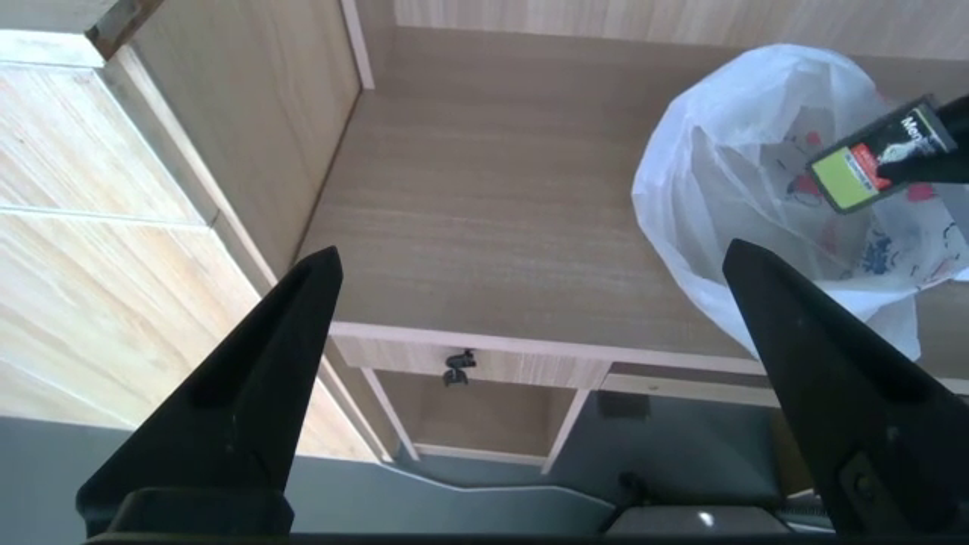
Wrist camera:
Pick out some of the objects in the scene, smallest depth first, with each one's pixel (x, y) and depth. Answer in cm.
1. light wooden cabinet: [468, 165], 54.6 cm
2. white plastic bag: [725, 161], 55.0 cm

